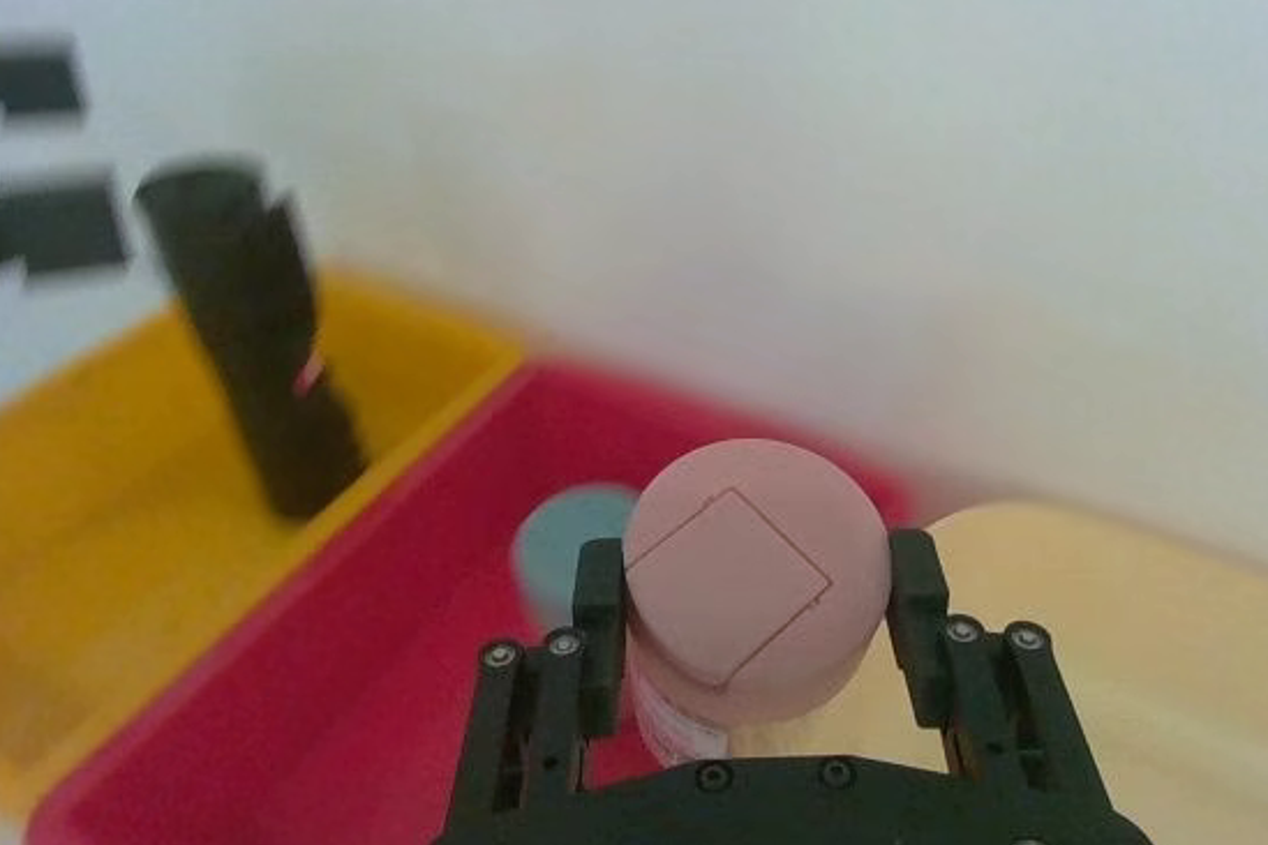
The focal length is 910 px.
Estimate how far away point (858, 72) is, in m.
0.30
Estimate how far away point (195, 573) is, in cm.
35.1
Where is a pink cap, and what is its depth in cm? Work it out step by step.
Position in the image: (742, 585)
Edge pixels: (752, 438), (764, 722)
Size in the image = √((764 - 752)² + (722 - 438)²) = 284 px
Real size ≈ 5.2 cm
Depth = focal length · real size / size in the image = 910 · 5.2 / 284 = 16.7 cm
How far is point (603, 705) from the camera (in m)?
0.14
